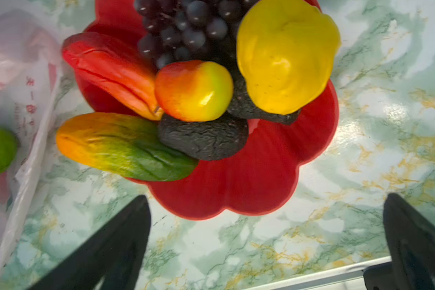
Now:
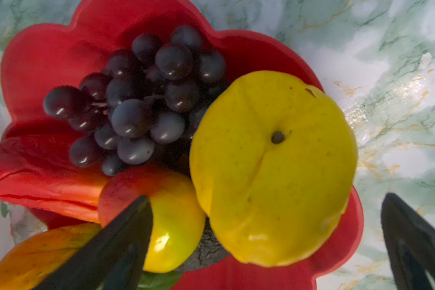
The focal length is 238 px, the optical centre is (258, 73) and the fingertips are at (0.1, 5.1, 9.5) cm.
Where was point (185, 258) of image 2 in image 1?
[217, 115]
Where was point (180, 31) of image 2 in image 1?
out of view
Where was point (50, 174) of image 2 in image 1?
[119, 58]
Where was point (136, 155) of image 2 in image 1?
[195, 41]
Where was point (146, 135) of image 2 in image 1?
[203, 28]
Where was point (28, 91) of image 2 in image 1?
[111, 1]
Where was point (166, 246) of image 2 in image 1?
[208, 103]
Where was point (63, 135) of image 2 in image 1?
[125, 40]
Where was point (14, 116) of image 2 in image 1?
[98, 17]
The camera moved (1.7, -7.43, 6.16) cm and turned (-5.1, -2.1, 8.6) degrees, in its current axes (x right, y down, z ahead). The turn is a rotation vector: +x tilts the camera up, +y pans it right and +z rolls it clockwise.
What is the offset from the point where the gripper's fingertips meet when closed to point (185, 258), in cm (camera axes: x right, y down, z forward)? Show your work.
Match in image 1: (217, 115)
Lens distortion: small
With the camera's turn undone = (217, 115) rotated by (5.1, 2.1, -8.6) degrees = (231, 98)
Shift in y = 98 - 258 = -160 px
Pixels from centre = 98 - 73 = 25 px
Depth = (focal length × move down - pixels from centre × move ahead) / shift = (238 × (-7.43) - 25 × 6.16) / (-160) = (-1768.34 - 154) / (-160) = -1922.34 / (-160) = 12.0 cm
Right of the camera ≈ -3.7 cm
Down from the camera ≈ 8.7 cm
Offset = (right, down, depth) - fingertips = (-3.7, 8.7, 12.0) - (0.1, 5.1, 9.5) = (-3.8, 3.6, 2.5) cm
If I closed now, would that point be between the fingertips? no
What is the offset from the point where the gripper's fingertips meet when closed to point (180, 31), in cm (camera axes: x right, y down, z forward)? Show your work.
Match in image 1: out of view, so can't triangulate
Depth ≈ 12.5 cm
Right of the camera = (x - centre x) × depth / focal length = (180 - 258) × 12.5 / 238 = -4.1 cm
Down from the camera = (y - centre y) × depth / focal length = (31 - 73) × 12.5 / 238 = -2.2 cm
Offset = (right, down, depth) - fingertips = (-4.1, -2.2, 12.5) - (0.1, 5.1, 9.5) = (-4.2, -7.3, 3.0) cm
If I closed now, would that point be between the fingertips? no
